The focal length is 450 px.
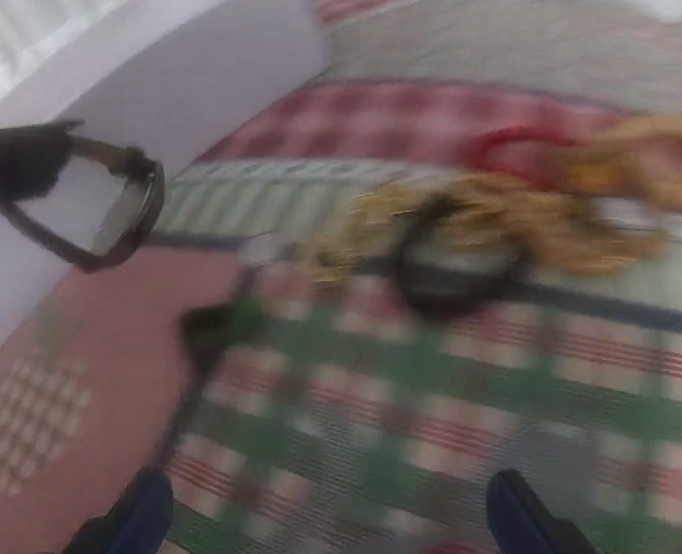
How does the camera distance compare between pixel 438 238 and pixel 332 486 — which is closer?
pixel 332 486

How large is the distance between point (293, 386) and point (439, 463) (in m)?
0.070

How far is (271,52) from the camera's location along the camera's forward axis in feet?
1.001

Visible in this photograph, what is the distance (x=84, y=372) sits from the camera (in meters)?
0.223

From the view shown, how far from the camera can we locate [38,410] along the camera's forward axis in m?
0.217

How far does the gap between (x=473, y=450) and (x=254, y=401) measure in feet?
0.312

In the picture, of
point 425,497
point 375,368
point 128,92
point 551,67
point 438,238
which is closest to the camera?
point 425,497

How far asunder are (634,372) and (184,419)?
19.8 centimetres

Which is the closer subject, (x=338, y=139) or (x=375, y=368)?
(x=375, y=368)

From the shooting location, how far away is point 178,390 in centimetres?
19.9

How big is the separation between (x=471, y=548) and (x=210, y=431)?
0.395 ft

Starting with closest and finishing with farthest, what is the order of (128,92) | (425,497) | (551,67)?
(425,497) < (128,92) < (551,67)

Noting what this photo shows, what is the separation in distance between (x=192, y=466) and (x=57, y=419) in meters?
0.105

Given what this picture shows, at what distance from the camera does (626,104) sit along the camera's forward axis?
0.244m

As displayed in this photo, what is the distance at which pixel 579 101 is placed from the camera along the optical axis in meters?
0.253

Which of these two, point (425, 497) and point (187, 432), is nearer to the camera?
point (425, 497)

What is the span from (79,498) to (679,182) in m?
0.349

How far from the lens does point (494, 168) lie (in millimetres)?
230

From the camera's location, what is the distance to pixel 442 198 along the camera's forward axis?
223 millimetres

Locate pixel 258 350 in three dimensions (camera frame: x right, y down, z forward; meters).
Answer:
(-0.038, 0.033, 0.201)

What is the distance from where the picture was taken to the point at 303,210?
9.71 inches

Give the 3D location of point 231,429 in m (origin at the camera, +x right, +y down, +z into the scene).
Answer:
(-0.048, 0.065, 0.181)

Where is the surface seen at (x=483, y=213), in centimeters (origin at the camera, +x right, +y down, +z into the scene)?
(6.8, -3.2, 20.7)
